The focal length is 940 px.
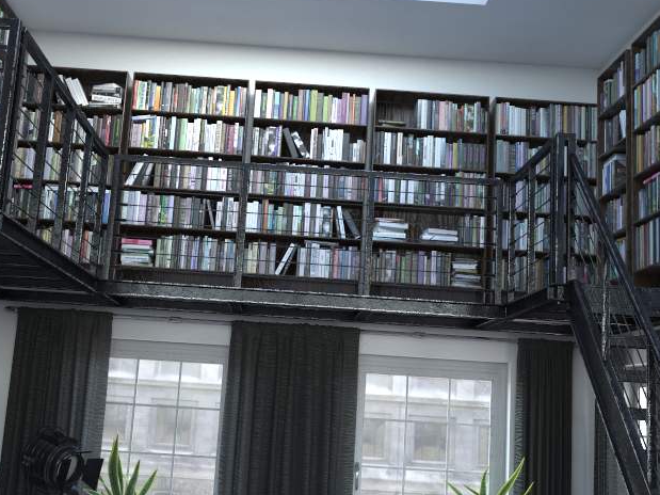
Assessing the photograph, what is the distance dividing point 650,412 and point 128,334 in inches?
162

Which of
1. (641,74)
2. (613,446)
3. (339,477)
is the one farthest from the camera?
(339,477)

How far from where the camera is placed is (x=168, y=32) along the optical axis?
7134mm

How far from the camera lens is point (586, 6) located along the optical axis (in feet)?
20.7

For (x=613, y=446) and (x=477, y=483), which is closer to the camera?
(x=613, y=446)

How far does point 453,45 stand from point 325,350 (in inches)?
97.3

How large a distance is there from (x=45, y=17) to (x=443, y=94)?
3026 millimetres

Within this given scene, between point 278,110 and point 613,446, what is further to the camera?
point 278,110

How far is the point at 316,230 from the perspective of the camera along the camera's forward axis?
6.85 m

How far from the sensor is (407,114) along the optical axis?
7283 mm

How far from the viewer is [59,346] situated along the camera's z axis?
22.1 feet

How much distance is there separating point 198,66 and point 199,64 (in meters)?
0.02

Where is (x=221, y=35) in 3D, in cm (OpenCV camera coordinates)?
(-83, -161, 714)

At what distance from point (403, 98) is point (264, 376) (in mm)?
2327

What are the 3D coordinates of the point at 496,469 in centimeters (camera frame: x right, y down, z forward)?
(122, 163, 702)

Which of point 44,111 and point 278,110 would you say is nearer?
point 44,111

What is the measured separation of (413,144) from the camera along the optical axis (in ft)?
22.9

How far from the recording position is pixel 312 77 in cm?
730

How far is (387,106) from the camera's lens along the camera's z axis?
7.28m

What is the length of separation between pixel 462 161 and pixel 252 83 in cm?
172

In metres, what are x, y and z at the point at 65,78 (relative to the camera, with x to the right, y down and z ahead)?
(-1.96, -1.25, 6.93)

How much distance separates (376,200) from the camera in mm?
6893

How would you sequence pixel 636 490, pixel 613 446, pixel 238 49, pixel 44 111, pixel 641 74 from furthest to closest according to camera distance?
pixel 238 49 > pixel 641 74 > pixel 44 111 > pixel 613 446 > pixel 636 490
